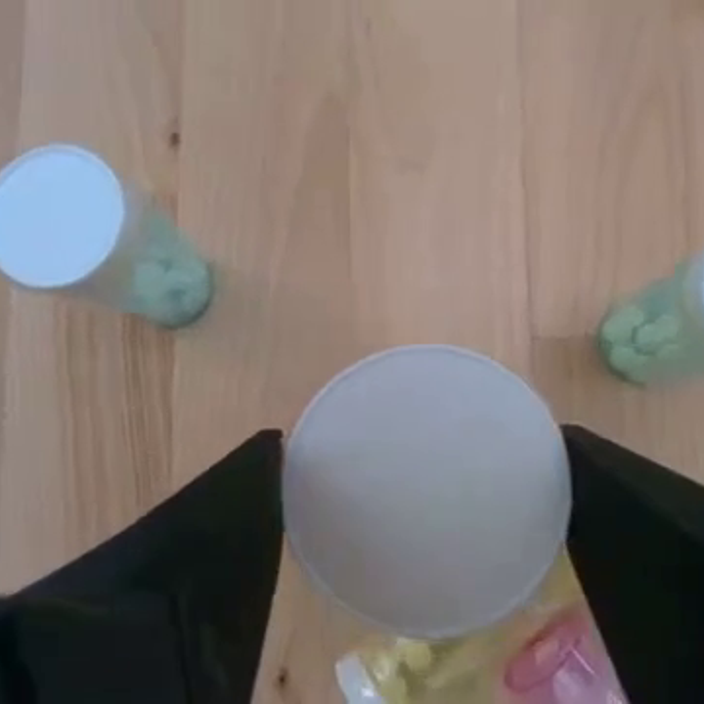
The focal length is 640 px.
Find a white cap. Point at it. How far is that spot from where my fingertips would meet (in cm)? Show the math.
Where the fingertips would meet: at (427, 461), depth: about 10.9 cm
White cap: at (425, 458), depth: about 9.8 cm
Ahead = object depth - fingertip depth = 9.8 - 10.9 = -1.1 cm
Right of the fingertips: about -0.1 cm
Down from the fingertips: about -0.2 cm
Straight-line distance = sqrt(ahead^2 + right^2 + down^2) = sqrt((-1.1)^2 + (-0.1)^2 + (-0.2)^2) = 1.1 cm
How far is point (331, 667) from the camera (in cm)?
15.8
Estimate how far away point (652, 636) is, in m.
0.076
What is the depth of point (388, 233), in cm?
17.0
